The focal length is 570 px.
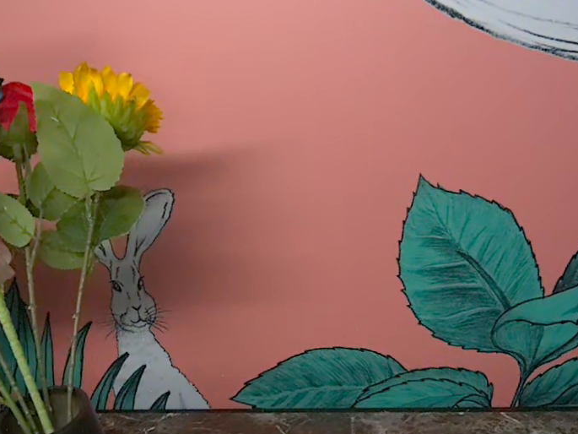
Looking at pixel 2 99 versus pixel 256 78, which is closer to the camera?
pixel 2 99

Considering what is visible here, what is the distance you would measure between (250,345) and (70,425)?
37.4 centimetres

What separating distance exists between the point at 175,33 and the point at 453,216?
36.4cm

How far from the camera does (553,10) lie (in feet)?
1.947

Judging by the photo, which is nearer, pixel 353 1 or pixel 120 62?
pixel 353 1

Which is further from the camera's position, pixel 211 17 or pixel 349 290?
pixel 349 290

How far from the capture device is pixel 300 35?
2.065 feet

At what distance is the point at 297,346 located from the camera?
0.736 metres

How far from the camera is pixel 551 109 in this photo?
0.618 m

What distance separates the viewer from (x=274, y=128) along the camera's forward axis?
0.660m

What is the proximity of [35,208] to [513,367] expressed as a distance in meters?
0.577

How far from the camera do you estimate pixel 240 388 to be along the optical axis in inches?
30.04

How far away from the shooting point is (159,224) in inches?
27.91

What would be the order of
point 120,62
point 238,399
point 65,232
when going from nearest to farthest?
point 65,232 → point 120,62 → point 238,399

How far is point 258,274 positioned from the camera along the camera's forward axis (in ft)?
2.339

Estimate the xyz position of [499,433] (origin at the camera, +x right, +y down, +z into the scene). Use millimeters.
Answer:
(240, 234, 644)

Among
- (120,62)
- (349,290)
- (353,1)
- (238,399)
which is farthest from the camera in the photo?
(238,399)

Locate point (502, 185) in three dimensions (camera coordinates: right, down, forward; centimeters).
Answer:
(23.2, -2.8, 64.8)

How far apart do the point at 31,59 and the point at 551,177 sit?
1.954ft

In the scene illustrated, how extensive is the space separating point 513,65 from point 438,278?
229mm

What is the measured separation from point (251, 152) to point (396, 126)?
164 mm

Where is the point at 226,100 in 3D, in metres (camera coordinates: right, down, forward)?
(-0.073, -0.119, 0.657)

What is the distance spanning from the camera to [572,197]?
2.105 ft
